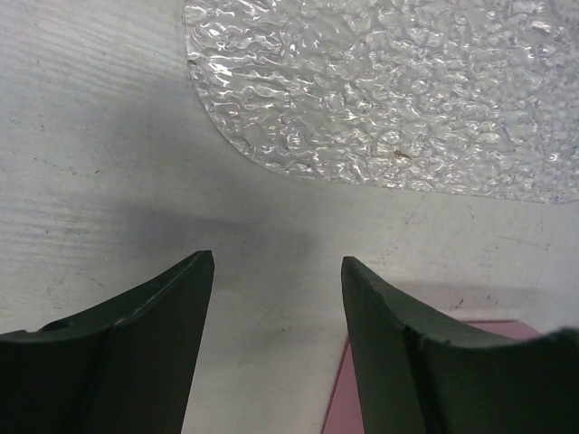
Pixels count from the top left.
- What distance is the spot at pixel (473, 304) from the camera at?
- ~24 cm.
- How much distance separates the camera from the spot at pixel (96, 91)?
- ~13 cm.
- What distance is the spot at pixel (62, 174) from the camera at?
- ~13 cm.
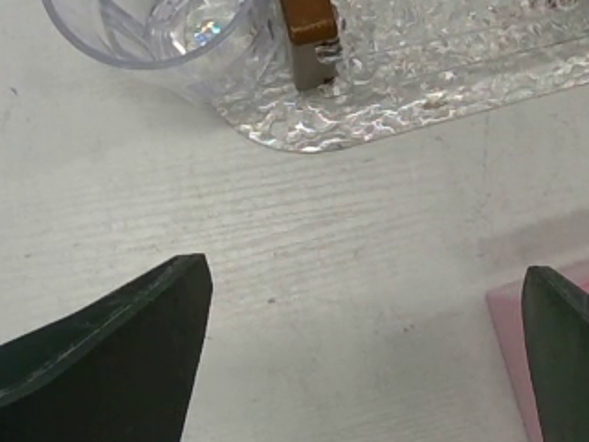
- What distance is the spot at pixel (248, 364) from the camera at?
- ~35 cm.
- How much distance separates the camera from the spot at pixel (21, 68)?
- ~36 cm.
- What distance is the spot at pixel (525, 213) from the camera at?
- ~35 cm.
